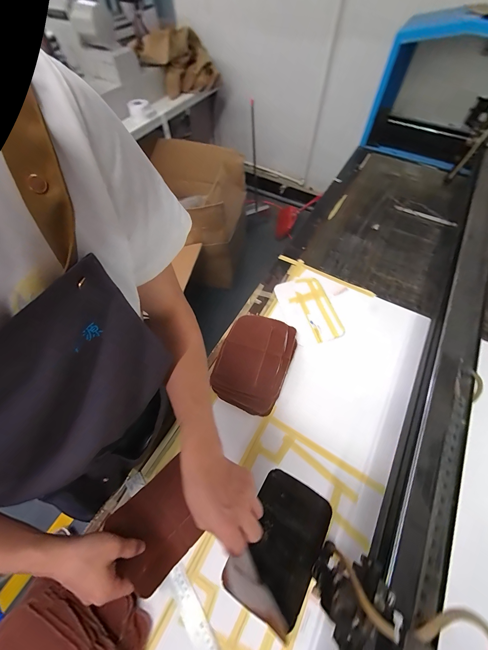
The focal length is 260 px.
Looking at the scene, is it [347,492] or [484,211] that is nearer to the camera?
[347,492]

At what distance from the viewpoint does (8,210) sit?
0.181m

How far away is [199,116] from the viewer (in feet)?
6.019

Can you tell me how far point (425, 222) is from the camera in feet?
2.827

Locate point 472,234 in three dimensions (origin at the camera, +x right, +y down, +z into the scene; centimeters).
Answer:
(53.1, -21.0, 61.5)

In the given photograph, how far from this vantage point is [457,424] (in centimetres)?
44.2

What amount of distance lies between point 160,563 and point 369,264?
0.833 m

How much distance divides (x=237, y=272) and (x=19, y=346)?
1.274 meters

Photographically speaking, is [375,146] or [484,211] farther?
[375,146]

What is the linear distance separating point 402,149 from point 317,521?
127.9 cm

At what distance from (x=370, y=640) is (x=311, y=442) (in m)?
0.276

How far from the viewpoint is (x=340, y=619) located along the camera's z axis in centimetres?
28.2

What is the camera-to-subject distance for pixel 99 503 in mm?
464

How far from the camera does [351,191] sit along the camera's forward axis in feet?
3.094

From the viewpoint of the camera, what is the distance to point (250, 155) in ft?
6.078

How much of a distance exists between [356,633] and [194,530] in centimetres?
28.1

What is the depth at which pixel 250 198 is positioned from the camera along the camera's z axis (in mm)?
1983

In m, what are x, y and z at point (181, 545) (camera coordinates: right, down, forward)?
(-0.106, 0.376, 0.449)

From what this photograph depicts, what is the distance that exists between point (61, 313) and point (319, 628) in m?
0.567

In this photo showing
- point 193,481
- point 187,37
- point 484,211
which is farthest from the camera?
point 187,37

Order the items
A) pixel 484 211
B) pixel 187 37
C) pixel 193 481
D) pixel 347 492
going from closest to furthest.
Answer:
pixel 193 481
pixel 347 492
pixel 484 211
pixel 187 37

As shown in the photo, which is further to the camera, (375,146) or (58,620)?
(375,146)

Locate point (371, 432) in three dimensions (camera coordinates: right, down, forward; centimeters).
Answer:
(26.7, 22.4, 55.3)
